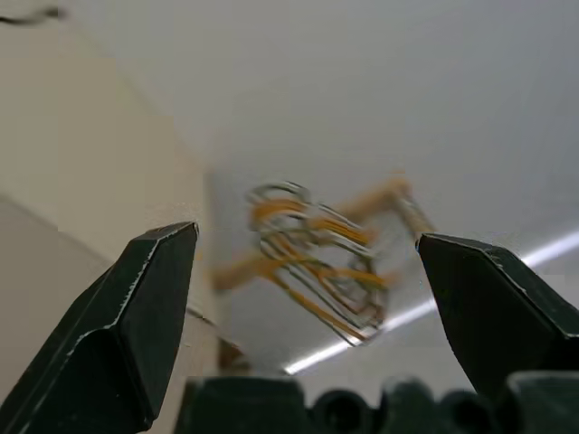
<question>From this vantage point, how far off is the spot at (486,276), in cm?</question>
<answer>7.4 cm</answer>
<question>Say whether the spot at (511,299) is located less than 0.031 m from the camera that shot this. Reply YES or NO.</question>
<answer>NO</answer>
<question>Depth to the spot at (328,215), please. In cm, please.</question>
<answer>51.5 cm</answer>
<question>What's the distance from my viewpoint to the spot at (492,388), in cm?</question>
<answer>7.1 cm</answer>
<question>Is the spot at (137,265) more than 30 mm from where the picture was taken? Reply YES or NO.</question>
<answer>YES</answer>
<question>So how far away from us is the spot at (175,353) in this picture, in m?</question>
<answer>0.084 m</answer>
